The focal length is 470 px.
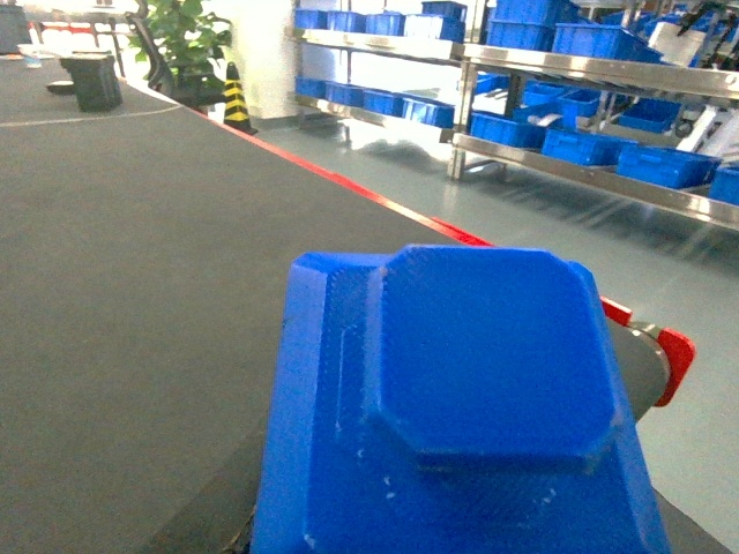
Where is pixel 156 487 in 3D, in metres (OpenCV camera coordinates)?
(-0.148, 0.133, 0.308)

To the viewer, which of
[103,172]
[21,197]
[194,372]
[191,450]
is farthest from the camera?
[103,172]

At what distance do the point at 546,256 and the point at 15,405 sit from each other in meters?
0.437

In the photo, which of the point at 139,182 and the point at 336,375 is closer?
the point at 336,375

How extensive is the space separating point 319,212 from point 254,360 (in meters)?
0.371

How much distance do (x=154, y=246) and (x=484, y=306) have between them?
2.091 ft

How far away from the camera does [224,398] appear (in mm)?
380

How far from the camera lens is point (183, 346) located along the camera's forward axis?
43.7 centimetres

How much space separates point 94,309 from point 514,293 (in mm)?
522

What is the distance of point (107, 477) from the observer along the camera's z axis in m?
0.312

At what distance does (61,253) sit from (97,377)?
281 millimetres

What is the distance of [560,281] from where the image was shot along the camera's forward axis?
6.8 centimetres

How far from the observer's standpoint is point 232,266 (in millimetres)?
579

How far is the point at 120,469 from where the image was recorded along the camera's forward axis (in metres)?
0.318

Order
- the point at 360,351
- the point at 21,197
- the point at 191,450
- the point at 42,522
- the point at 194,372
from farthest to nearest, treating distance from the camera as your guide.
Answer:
the point at 21,197 > the point at 194,372 > the point at 191,450 > the point at 42,522 > the point at 360,351

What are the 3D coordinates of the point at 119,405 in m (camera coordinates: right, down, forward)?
(-0.207, 0.093, 0.368)

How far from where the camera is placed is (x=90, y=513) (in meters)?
0.290

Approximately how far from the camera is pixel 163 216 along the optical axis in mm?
705

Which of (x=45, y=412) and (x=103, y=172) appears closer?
(x=45, y=412)

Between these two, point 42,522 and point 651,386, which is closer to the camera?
point 42,522

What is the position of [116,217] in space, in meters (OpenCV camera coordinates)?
(-0.393, -0.107, 0.691)

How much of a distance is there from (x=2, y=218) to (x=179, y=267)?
12.82 inches

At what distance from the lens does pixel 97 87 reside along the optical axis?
126.5 cm
